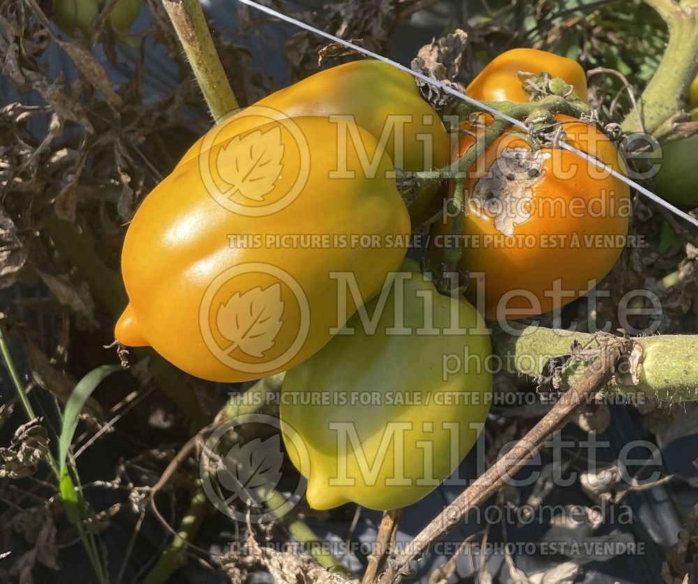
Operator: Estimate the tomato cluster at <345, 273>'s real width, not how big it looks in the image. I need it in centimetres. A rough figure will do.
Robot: 15 cm
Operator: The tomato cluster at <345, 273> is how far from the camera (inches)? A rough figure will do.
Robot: 11 in
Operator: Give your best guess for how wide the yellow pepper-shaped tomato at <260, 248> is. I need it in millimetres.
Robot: 59 mm
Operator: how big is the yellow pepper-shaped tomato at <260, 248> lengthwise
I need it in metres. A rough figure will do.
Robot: 0.09 m
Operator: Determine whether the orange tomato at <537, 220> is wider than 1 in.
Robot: yes
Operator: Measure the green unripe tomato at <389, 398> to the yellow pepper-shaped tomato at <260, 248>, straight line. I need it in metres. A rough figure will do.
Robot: 0.06 m
